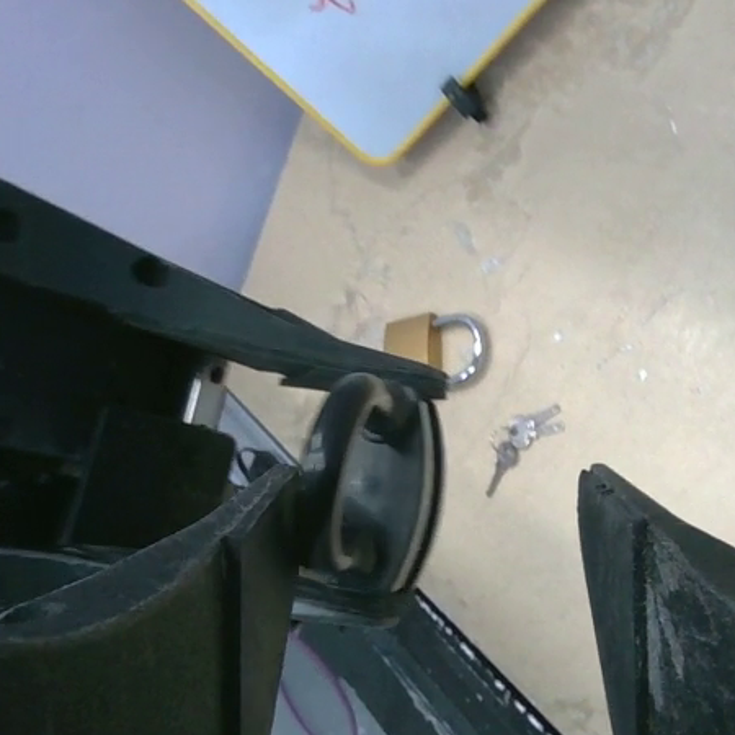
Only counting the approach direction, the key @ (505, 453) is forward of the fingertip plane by 0.21 meters.
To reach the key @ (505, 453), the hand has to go right.
